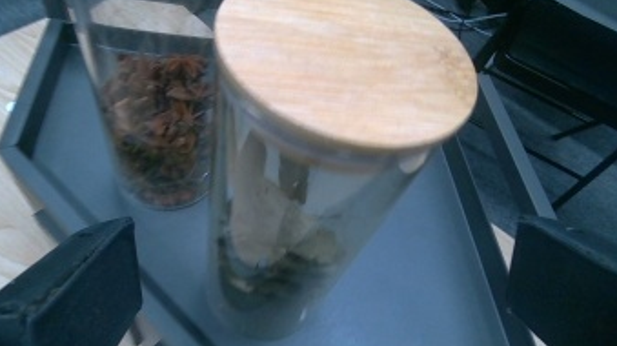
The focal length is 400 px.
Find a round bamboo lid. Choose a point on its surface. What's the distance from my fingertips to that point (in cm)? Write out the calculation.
Where the fingertips would meet: at (316, 225), depth ≈ 11.2 cm
Round bamboo lid: at (346, 62), depth ≈ 9.6 cm
Forward = object depth - fingertip depth = 9.6 - 11.2 = -1.6 cm
Right of the fingertips ≈ 0.6 cm
Down from the fingertips ≈ -4.0 cm
Total distance = √(forward² + right² + down²) = √((-1.6)² + 0.6² + (-4.0)²) = 4.3 cm
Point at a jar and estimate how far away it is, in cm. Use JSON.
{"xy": [142, 24], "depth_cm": 14.2}
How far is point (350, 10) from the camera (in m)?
0.11
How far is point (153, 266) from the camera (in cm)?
22.2
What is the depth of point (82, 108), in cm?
27.1
